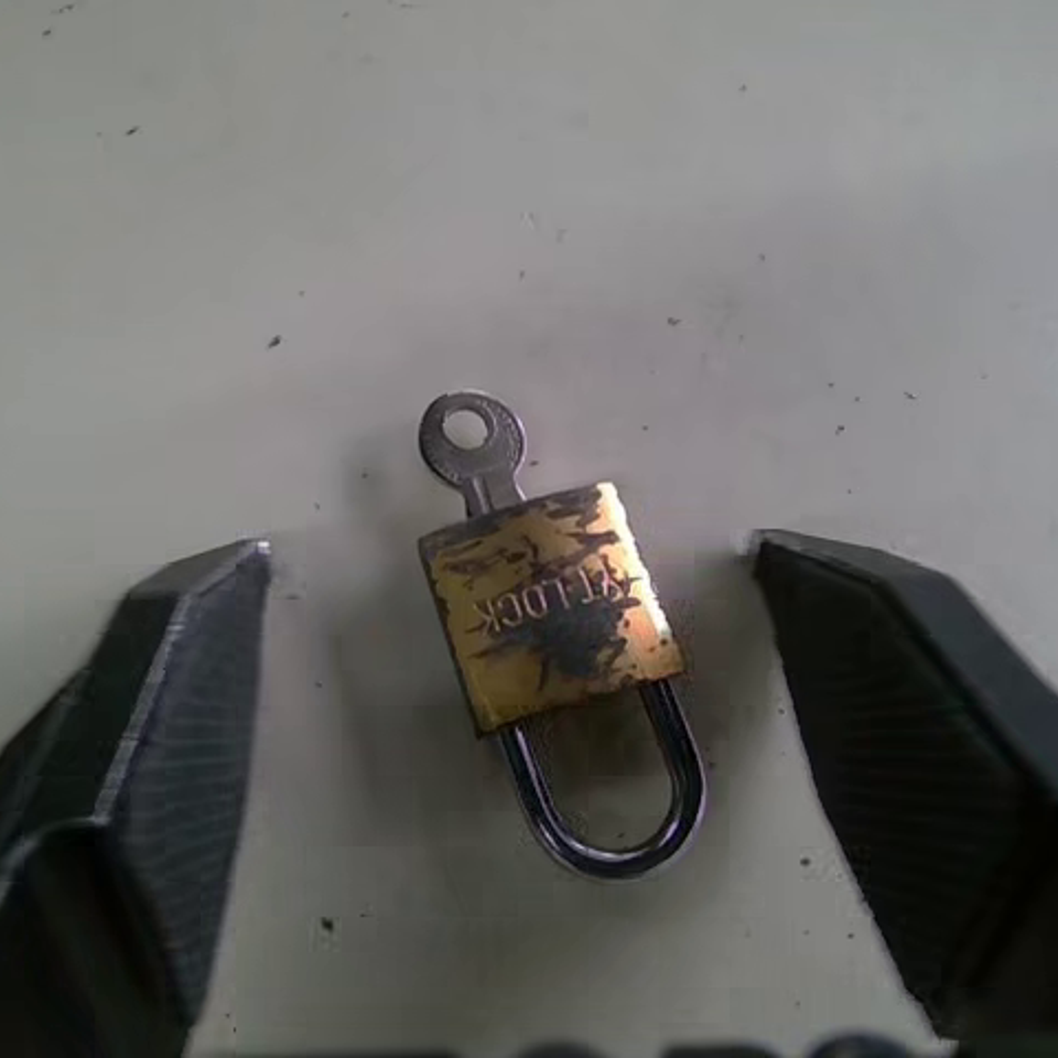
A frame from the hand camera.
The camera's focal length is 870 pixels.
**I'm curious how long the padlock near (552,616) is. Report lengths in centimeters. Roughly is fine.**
Looks like 6 centimeters.

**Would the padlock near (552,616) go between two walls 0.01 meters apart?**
Nope

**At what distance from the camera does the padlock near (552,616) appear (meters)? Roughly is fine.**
0.09 meters, roughly.

